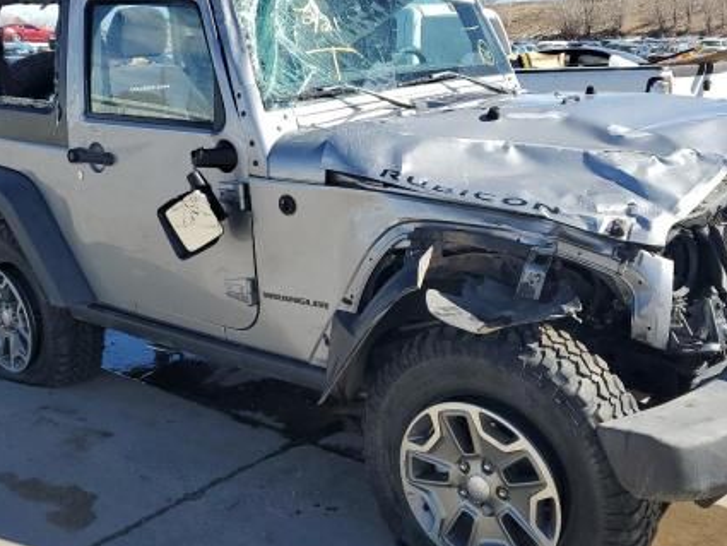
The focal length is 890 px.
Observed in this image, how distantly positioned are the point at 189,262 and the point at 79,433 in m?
1.18

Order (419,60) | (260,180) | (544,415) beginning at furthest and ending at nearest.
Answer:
1. (419,60)
2. (260,180)
3. (544,415)

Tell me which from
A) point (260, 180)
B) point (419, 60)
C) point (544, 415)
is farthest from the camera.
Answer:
point (419, 60)

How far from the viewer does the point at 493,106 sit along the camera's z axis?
352 centimetres

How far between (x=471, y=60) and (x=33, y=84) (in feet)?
7.83

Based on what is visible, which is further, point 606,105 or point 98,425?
point 98,425

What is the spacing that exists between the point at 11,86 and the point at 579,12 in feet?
253

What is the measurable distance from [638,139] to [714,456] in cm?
112

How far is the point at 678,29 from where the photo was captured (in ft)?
229

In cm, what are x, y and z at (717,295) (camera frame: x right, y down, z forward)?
(115, 7, 287)

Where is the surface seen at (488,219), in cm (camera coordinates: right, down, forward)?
(38, -16, 272)

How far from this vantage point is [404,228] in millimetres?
2892

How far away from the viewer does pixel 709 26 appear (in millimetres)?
70085

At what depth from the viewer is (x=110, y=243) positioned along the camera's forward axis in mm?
4074

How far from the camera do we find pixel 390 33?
13.0 ft

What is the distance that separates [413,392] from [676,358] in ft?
2.74

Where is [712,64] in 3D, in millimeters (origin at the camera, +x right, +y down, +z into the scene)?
(3801, -2273, 9519)

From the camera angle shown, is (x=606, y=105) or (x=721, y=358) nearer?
(x=721, y=358)

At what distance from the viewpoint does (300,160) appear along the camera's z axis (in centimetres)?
316

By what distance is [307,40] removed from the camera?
3591 millimetres

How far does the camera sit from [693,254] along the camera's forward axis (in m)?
2.92

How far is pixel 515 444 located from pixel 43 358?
291 cm
